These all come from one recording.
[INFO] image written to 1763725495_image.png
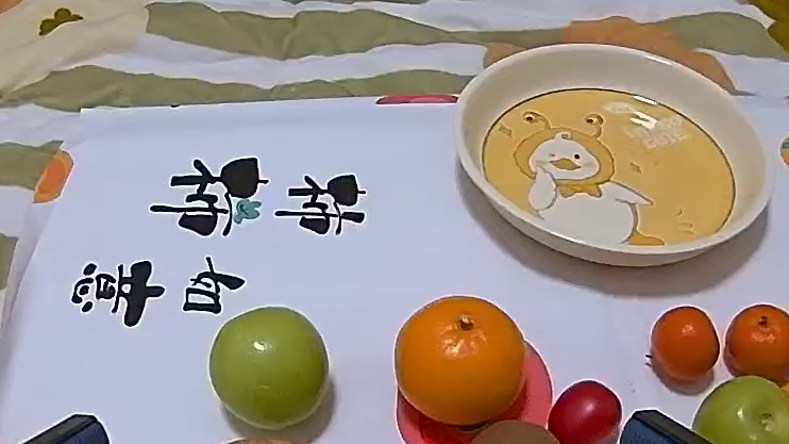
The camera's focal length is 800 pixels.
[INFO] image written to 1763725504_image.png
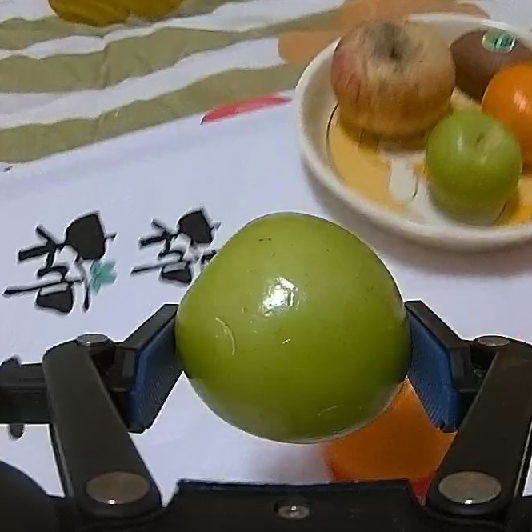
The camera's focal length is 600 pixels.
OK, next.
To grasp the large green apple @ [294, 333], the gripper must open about 1.9 inches.
